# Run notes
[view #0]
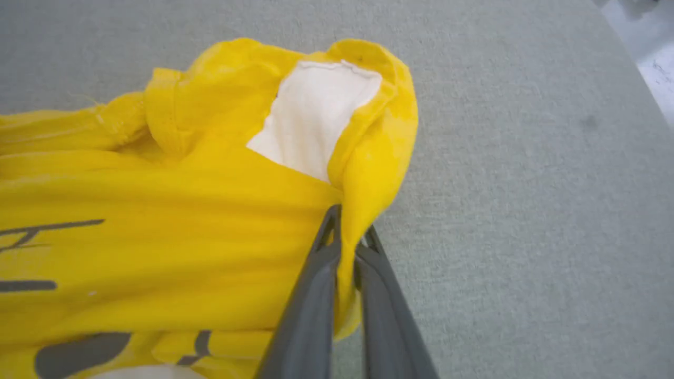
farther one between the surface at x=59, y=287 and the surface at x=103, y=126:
surface at x=103, y=126
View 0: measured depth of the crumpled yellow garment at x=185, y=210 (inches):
5.0
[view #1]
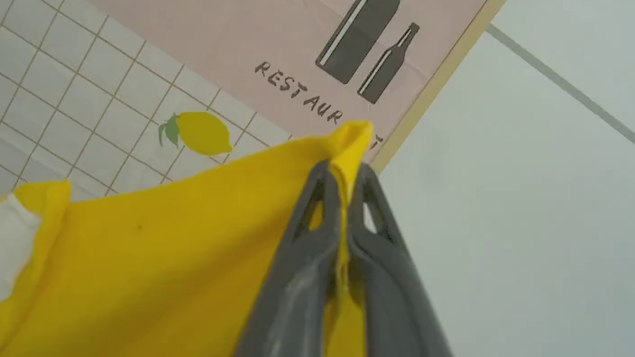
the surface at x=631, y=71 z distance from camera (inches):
26.1
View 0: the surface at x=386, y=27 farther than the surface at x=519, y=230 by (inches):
2.1
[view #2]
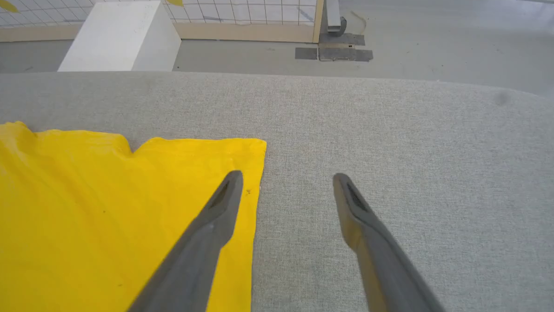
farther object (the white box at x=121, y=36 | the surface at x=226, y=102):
white box at x=121, y=36
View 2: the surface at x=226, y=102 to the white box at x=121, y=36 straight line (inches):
23.3
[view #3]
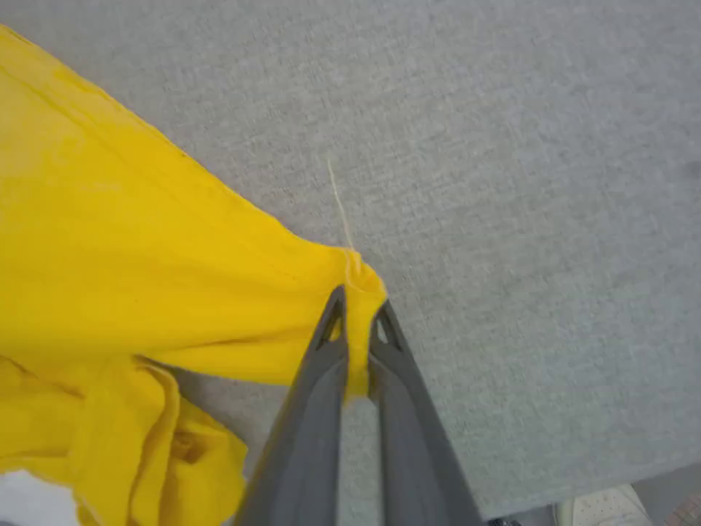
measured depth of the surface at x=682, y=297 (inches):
5.3
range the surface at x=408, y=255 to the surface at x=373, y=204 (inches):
1.0
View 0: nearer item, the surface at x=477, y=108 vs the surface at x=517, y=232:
surface at x=517, y=232
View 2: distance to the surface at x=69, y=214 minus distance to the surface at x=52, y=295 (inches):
1.0
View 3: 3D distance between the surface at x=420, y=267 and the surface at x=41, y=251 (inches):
6.3
